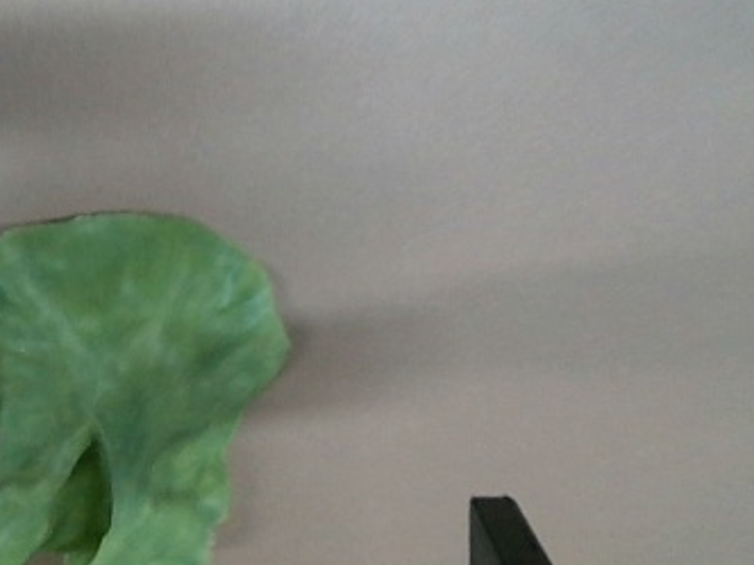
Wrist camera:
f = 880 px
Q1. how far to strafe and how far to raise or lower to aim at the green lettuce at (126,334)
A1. 2.7 cm left, then 1.3 cm up

